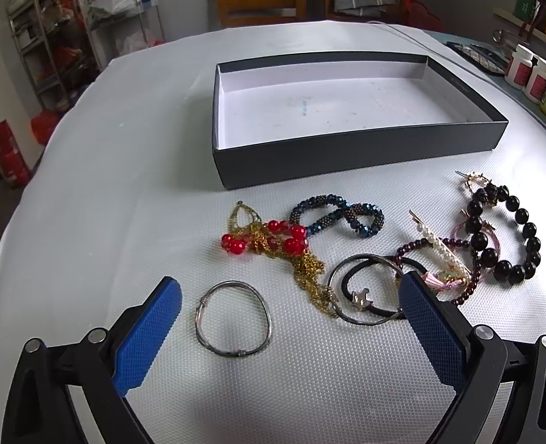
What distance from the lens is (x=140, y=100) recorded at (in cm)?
32.3

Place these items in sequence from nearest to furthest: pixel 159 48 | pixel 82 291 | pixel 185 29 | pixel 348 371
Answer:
pixel 348 371 < pixel 82 291 < pixel 159 48 < pixel 185 29

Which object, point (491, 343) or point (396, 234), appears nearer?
point (491, 343)

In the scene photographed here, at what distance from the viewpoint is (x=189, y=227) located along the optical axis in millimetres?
191

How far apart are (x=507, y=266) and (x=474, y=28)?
4.014 ft

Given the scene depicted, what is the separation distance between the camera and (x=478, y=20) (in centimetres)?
63.1

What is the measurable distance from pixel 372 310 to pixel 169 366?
12.4 cm

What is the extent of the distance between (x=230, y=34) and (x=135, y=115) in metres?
0.33

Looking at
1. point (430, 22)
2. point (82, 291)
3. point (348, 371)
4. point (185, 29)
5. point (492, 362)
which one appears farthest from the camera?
point (185, 29)

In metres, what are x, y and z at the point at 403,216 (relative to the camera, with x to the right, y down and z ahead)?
(0.096, -0.003, 0.183)

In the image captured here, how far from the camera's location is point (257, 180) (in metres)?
0.20

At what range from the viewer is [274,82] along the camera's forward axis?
0.980 ft

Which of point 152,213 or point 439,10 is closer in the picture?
point 152,213

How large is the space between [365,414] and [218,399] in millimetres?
80

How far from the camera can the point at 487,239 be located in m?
0.15

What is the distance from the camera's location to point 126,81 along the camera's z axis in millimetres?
378

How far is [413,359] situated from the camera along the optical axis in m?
0.13

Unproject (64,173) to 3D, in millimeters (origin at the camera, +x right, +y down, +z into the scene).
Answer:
(-252, -52, 248)

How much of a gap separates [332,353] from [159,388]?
10.3 centimetres

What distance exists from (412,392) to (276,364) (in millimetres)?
80

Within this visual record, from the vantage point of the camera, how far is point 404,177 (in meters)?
0.20

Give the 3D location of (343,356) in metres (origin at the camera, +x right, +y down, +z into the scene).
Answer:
(0.038, 0.076, 0.133)

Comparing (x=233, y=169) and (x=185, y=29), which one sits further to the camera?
(x=185, y=29)
